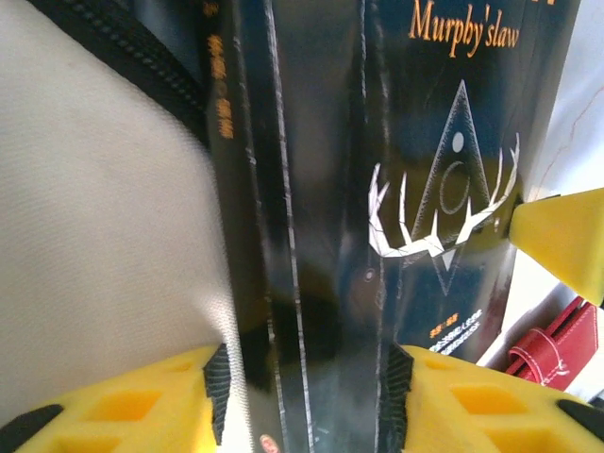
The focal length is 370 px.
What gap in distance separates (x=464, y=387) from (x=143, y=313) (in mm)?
66

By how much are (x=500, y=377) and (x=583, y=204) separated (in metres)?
0.063

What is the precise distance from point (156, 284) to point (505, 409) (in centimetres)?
7.2

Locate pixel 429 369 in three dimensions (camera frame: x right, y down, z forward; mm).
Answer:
(26, 30, 76)

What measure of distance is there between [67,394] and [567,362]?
27.7 centimetres

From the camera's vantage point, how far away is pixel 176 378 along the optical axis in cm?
7.3

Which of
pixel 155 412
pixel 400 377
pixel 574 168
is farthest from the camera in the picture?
pixel 574 168

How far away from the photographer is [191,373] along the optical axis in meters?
0.075

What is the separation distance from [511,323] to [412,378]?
0.586 ft

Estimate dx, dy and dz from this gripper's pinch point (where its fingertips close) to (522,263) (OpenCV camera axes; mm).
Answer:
(118, -13, 108)

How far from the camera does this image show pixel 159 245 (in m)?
0.076

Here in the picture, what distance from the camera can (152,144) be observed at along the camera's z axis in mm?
71

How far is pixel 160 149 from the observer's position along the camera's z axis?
0.236 feet

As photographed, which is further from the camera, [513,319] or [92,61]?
[513,319]

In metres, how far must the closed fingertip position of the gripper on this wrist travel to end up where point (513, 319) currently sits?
0.177

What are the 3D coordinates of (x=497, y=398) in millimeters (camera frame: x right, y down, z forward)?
(37, 33, 69)

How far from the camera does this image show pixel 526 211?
129mm

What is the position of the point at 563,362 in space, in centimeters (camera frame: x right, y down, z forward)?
(16.4, 8.7, 23.1)

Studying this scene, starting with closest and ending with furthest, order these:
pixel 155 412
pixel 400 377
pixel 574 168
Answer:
pixel 155 412
pixel 400 377
pixel 574 168

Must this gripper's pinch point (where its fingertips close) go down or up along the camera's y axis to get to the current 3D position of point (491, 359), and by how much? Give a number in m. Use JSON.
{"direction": "down", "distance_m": 0.045}

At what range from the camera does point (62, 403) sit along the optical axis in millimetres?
65

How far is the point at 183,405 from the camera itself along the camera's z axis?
0.210 feet

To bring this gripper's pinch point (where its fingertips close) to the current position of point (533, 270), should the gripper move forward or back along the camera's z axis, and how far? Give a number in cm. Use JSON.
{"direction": "forward", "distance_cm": 11.7}

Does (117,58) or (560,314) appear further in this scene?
(560,314)

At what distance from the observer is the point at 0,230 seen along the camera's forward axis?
6.1 cm

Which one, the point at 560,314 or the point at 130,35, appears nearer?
the point at 130,35
